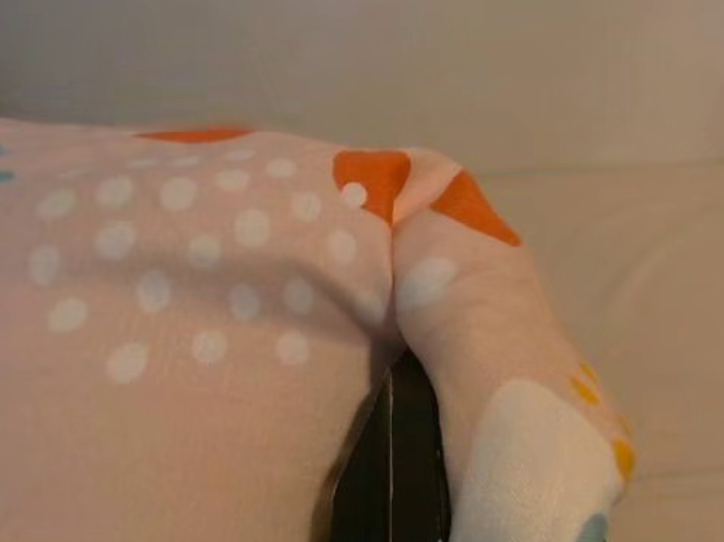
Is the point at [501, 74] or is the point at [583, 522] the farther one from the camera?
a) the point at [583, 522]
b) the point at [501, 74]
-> b)
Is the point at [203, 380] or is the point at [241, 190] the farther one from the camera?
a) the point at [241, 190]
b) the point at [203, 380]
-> a)
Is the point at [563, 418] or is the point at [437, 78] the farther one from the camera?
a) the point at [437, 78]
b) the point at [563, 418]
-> a)
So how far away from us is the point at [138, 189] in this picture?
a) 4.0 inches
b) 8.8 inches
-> a)
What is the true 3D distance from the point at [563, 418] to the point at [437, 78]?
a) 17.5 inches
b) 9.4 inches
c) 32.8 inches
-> c)
